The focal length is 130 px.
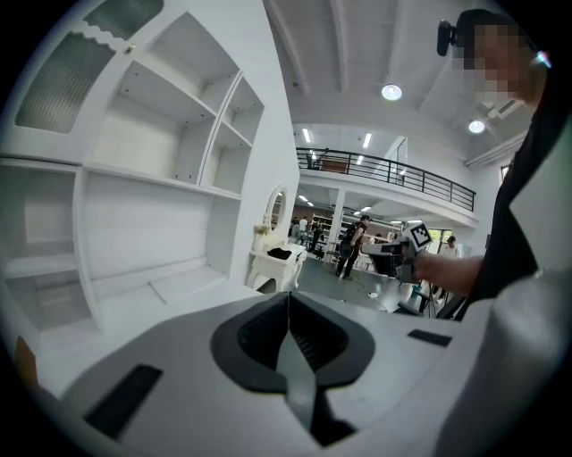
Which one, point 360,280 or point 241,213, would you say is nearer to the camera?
point 241,213

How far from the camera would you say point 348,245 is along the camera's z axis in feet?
9.091

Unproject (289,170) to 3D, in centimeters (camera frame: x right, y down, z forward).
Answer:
(4.2, -89.5, 193.8)

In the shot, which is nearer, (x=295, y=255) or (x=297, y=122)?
(x=295, y=255)

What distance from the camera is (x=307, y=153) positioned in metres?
4.305

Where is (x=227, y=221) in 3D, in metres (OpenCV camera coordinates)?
(-0.355, -0.044, 0.773)

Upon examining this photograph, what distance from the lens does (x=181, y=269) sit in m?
0.670

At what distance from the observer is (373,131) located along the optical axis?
384.2cm

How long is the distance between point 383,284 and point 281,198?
3.475m

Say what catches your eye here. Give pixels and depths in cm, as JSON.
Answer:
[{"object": "railed balcony", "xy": [393, 170], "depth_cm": 357.0}]

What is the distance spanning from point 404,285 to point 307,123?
20.304 ft

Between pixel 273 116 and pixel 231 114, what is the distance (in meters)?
0.614

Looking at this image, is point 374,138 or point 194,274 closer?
point 194,274

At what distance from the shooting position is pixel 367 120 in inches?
134.39

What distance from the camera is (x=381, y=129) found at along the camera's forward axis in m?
3.427

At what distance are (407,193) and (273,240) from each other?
168.90 inches

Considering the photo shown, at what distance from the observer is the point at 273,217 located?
1973 mm

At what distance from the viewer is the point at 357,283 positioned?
289.2cm
